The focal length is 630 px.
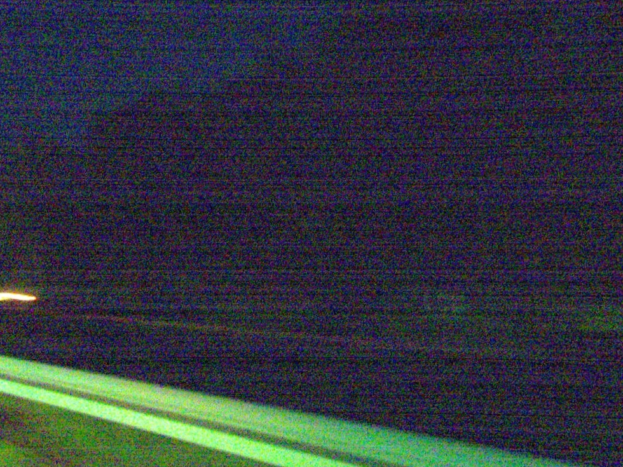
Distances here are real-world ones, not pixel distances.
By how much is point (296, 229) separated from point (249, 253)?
405 centimetres

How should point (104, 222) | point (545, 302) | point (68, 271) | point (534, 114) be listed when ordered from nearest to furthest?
point (545, 302) → point (534, 114) → point (104, 222) → point (68, 271)

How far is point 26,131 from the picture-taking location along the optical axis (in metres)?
55.7

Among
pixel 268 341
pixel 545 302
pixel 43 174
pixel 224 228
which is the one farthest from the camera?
pixel 43 174

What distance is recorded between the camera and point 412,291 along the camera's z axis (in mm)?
27818

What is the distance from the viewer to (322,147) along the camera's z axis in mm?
33164

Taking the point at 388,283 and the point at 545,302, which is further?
the point at 388,283

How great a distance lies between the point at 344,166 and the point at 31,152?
35.1m

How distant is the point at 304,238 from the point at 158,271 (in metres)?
11.5

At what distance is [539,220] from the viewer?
86.4ft

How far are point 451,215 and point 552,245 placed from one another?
14.7 ft

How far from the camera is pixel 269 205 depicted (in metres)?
34.8

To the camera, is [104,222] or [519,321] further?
[104,222]

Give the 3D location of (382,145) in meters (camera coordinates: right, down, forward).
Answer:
(3.29, -4.03, 30.37)

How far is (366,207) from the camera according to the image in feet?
105

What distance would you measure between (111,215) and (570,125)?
96.9 feet

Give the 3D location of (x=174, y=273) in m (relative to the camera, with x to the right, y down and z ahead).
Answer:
(-8.32, 2.34, 37.90)

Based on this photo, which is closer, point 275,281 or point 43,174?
point 275,281

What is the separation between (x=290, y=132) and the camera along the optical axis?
3446 cm

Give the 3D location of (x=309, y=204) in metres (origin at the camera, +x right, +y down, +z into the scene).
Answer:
(-0.13, -1.42, 32.42)

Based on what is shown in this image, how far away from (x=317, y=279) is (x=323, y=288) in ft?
2.47

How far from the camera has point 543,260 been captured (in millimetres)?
26028

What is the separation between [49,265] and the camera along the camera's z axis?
162ft
